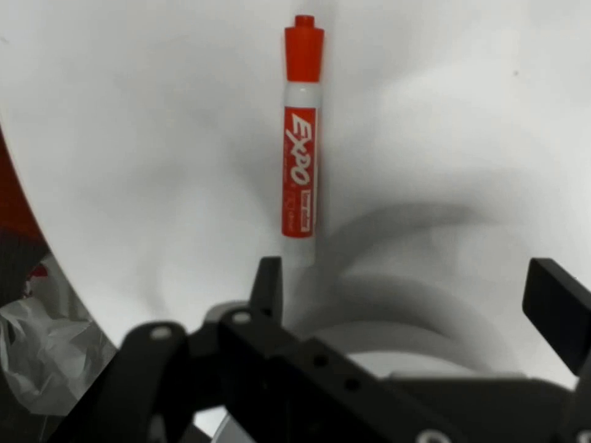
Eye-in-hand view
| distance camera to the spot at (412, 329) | 21.8 centimeters |
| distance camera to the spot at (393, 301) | 25.2 centimeters |
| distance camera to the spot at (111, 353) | 97.8 centimeters |
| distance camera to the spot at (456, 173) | 22.6 centimeters |
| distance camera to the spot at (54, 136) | 23.3 centimeters |
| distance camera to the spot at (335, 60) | 21.4 centimeters |
